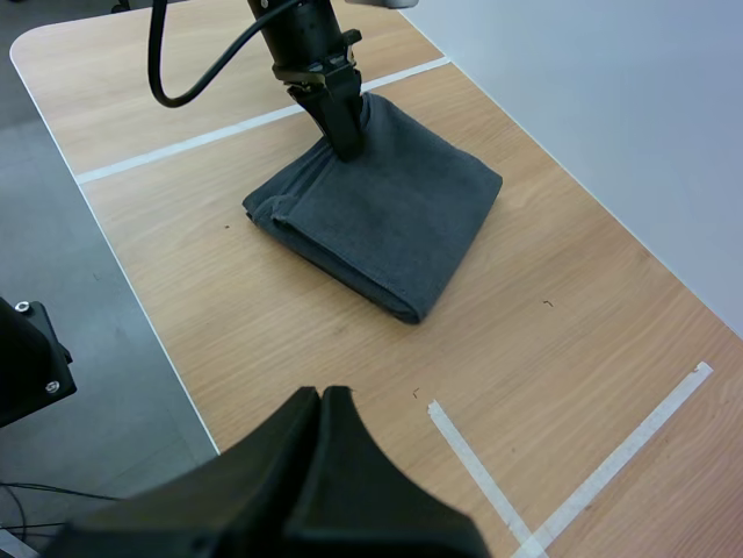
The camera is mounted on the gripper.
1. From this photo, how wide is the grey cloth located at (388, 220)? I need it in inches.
7 in
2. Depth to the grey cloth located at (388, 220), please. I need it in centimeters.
40 cm
